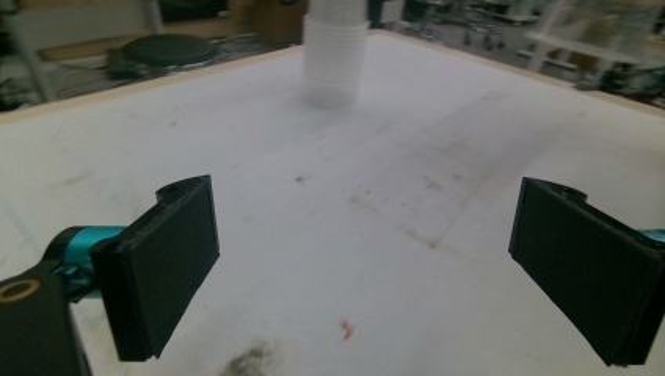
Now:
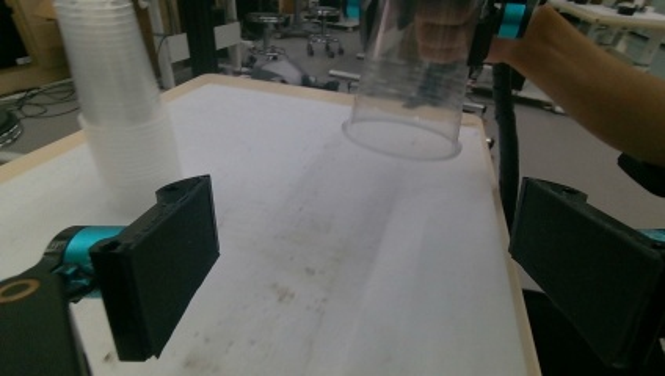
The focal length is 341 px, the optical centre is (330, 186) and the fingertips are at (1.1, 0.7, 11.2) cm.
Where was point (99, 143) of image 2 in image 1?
[315, 38]
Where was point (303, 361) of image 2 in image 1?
[443, 228]
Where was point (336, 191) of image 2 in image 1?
[490, 131]
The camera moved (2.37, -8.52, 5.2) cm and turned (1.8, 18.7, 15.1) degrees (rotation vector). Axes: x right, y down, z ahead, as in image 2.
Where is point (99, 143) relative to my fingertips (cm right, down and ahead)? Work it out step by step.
In image 1: (315, 38)
Lens distortion: small
Without the rotation = (315, 38) rotated by (-1.8, -18.7, -15.1) degrees = (159, 63)
Shift in y = 63 − 143 = -80 px
Pixels from centre = 63 − 186 = -123 px
Depth = (focal length × move down − pixels from centre × move ahead) ÷ shift = (341 × (-8.52) − (-123) × 5.2) ÷ (-80) = (-2905.32 − (-639.6)) ÷ (-80) = -2265.72 ÷ (-80) = 28.3 cm
Right of the camera ≈ -19.4 cm
Down from the camera ≈ -3.7 cm
Offset = (right, down, depth) − fingertips = (-19.4, -3.7, 28.3) − (1.1, 0.7, 11.2) = (-20.5, -4.4, 17.1) cm
Would the fingertips close on that exact spot? no
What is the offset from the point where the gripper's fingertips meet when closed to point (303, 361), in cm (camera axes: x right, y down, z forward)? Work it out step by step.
In image 1: (443, 228)
Lens distortion: small
Without the rotation = (443, 228) rotated by (-1.8, -18.7, -15.1) degrees = (337, 221)
Shift in y = 221 − 361 = -140 px
Pixels from centre = 221 − 186 = 35 px
Depth = (focal length × move down − pixels from centre × move ahead) ÷ shift = (341 × (-8.52) − 35 × 5.2) ÷ (-140) = (-2905.32 − 182) ÷ (-140) = -3087.32 ÷ (-140) = 22.1 cm
Right of the camera = (x − centre x) × depth ÷ focal length = (303 − 330) × 22.1 ÷ 341 = -1.7 cm
Down from the camera = (y − centre y) × depth ÷ focal length = (361 − 186) × 22.1 ÷ 341 = 11.3 cm
Offset = (right, down, depth) − fingertips = (-1.7, 11.3, 22.1) − (1.1, 0.7, 11.2) = (-2.8, 10.6, 10.9) cm
Would the fingertips close on that exact spot? no
